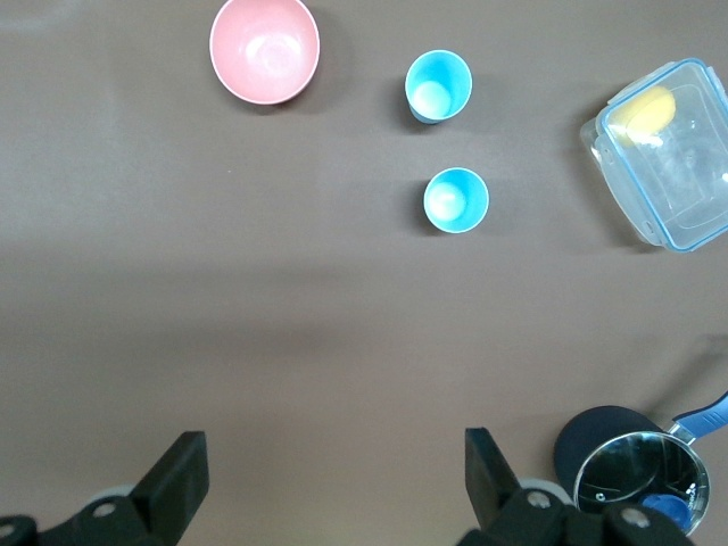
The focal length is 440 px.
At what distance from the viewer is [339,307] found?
2.070 feet

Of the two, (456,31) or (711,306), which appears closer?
(456,31)

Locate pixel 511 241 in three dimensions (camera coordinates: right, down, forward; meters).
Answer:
(0.200, -0.046, 0.609)

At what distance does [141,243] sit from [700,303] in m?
0.795

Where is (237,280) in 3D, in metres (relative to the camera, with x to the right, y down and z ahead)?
(-0.186, 0.008, 0.631)

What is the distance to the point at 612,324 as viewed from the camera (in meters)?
0.619

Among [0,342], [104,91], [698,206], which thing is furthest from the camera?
[0,342]

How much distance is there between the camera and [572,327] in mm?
622

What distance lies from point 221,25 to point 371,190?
0.280 metres

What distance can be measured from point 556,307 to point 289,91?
0.470m

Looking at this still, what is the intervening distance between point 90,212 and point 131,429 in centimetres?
33.3

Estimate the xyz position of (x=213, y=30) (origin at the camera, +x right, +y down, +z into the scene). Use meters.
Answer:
(-0.192, -0.305, 0.544)

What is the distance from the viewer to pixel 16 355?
0.661 metres

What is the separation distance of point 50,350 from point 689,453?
900 mm

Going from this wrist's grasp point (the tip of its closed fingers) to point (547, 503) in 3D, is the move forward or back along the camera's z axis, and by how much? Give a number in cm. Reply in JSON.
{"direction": "back", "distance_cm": 6.2}

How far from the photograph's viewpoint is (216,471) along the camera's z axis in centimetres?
67.5

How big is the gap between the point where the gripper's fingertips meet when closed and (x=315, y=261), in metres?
0.470

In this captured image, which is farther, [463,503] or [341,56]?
[463,503]

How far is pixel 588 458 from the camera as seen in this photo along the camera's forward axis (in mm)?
565

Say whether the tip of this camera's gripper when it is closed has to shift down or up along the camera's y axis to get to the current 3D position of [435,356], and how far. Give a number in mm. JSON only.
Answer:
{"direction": "down", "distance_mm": 58}

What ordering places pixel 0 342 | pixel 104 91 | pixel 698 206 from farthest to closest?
pixel 0 342 → pixel 104 91 → pixel 698 206

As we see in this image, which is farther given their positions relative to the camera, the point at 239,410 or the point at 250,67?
the point at 239,410

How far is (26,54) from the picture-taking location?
59.8 cm

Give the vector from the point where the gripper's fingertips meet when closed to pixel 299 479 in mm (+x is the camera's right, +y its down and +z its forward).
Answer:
(-92, 254, 508)

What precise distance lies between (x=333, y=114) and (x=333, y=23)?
0.382ft

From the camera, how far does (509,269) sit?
614 mm

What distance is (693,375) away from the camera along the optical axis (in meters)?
0.625
